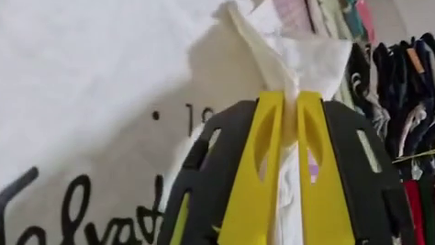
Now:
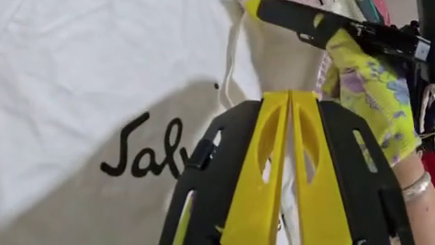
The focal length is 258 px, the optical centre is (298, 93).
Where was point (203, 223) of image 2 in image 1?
on the gripper
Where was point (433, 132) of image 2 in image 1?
[411, 156]
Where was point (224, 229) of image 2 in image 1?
on the gripper
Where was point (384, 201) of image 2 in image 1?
on the gripper
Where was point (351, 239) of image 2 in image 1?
on the gripper
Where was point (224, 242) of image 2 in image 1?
on the gripper
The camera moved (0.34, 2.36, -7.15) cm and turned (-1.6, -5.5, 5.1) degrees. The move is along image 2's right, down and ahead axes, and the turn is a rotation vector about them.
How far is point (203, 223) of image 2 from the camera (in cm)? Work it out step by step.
Match in image 1: it moves with the camera, so can't triangulate
Depth ≈ 6.5 cm
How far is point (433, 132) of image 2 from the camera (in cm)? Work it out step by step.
Match in image 1: (411, 156)
Lens distortion: too large to triangulate
Depth ≈ 112.5 cm
